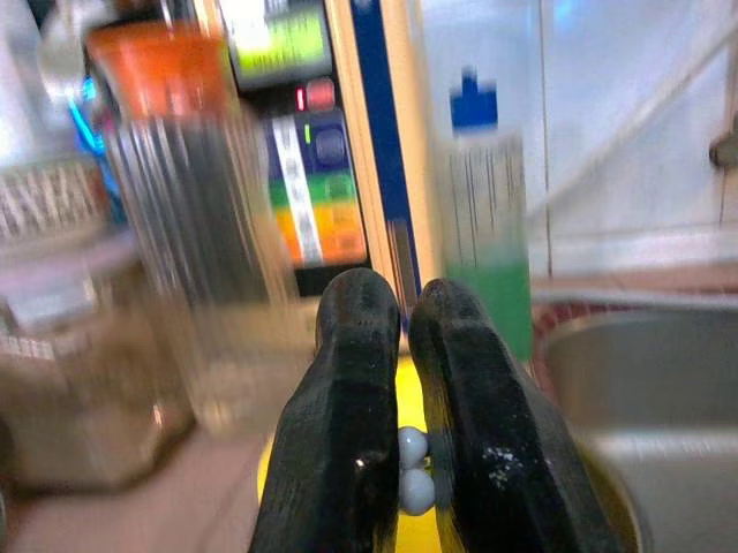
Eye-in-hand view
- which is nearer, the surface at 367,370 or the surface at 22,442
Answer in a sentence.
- Comparing how far the surface at 367,370 and the surface at 22,442 are from the camera, the nearer is the surface at 367,370.
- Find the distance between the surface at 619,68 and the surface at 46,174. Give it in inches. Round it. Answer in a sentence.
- The straight-line distance between the surface at 619,68 and the surface at 46,174 is 18 inches.
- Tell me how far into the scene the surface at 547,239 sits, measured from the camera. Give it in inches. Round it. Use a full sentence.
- The distance from the camera to the surface at 547,239 comes out to 19 inches.
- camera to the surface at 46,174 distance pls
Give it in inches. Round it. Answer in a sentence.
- Measured from the camera, the surface at 46,174 is 10 inches away.
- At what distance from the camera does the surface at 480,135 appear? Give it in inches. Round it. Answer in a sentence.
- The distance between the lens and the surface at 480,135 is 12 inches.
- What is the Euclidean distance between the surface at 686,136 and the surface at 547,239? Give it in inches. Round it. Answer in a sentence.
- The surface at 547,239 lies at a distance from the surface at 686,136 of about 6 inches.
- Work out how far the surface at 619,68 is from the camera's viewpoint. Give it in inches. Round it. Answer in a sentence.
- The distance from the camera to the surface at 619,68 is 17 inches.
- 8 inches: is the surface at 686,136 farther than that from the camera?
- yes
